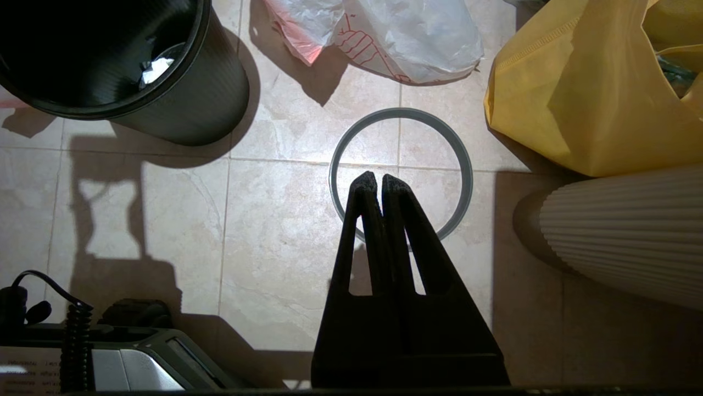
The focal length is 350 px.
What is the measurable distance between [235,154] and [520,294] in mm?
567

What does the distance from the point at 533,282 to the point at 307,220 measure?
0.418 m

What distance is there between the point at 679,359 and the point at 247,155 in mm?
855

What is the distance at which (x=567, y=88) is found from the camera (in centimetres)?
48.0

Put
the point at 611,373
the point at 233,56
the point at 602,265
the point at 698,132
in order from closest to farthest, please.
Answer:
the point at 698,132
the point at 602,265
the point at 233,56
the point at 611,373

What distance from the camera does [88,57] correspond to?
0.508 m

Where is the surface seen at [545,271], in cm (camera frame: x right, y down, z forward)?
(34.9, 13.2, 62.2)

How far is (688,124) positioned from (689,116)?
0.010 metres

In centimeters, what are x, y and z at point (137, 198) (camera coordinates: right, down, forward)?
(-38.0, 0.3, 62.6)

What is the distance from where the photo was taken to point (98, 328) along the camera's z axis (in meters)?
0.413

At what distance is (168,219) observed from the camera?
0.623 meters

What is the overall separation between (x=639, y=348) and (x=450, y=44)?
62.8 cm

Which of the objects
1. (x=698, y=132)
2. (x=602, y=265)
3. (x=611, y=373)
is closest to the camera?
(x=698, y=132)

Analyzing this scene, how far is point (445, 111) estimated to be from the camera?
0.638 meters

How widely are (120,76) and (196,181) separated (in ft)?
0.665

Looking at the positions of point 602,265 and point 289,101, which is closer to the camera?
point 602,265

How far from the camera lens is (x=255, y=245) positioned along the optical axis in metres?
0.621

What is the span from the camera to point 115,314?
503 mm

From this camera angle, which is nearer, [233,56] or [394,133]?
[233,56]

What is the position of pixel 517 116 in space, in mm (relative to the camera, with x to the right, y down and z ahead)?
(269, -129, 561)

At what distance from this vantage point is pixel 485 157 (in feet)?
2.079

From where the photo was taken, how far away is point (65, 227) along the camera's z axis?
0.620m

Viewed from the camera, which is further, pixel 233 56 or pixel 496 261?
pixel 496 261
